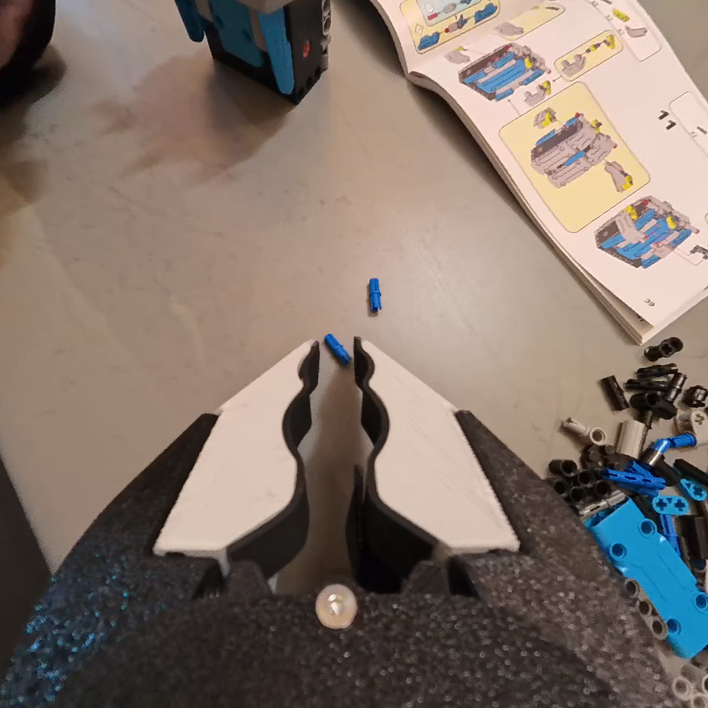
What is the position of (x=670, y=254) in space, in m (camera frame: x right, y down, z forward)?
(0.156, -0.048, 0.186)

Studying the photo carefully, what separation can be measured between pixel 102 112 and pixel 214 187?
0.074 meters

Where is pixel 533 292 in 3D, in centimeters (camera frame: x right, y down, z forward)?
(8.8, -2.9, 18.0)

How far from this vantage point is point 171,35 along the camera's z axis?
207mm

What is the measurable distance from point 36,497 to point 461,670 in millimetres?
171

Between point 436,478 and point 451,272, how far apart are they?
12.7cm

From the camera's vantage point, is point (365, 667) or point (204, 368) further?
point (204, 368)

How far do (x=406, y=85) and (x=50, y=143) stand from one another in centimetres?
18.8

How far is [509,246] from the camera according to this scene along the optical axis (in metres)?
0.186

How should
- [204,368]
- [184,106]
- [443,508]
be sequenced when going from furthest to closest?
[184,106], [204,368], [443,508]

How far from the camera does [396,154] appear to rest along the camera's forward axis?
7.74 inches

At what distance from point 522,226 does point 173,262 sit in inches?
6.86

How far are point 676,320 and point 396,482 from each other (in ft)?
0.616

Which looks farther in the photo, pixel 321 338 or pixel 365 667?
pixel 321 338

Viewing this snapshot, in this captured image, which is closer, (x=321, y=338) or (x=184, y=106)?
(x=321, y=338)

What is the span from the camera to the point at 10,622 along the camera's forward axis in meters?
0.111

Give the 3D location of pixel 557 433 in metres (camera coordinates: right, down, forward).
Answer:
(0.091, 0.037, 0.161)

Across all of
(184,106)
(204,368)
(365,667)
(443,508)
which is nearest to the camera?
(365,667)

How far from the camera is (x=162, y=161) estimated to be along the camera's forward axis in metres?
0.184

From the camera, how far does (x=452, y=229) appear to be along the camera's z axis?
0.613ft

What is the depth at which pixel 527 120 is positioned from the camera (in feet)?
0.642

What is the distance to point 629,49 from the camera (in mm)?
212

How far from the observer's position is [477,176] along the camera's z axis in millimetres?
197
